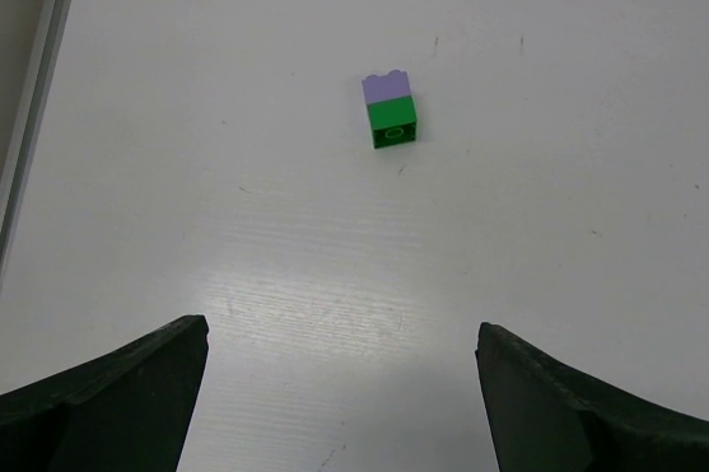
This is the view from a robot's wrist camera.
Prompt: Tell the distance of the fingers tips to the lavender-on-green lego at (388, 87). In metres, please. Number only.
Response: 0.244

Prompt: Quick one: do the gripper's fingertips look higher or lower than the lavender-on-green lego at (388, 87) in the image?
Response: lower

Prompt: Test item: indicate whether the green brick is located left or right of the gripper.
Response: right

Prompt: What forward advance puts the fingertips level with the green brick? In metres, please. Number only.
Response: 0.215

